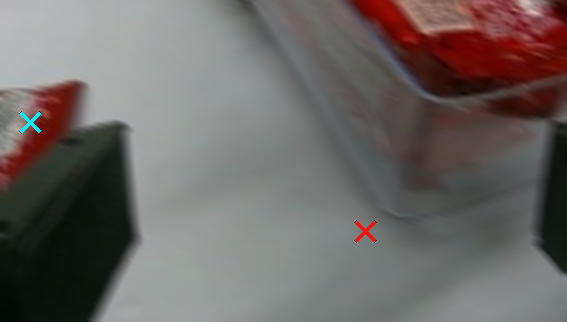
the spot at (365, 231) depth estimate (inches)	5.7
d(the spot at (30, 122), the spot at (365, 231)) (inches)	4.1
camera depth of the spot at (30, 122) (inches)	6.5
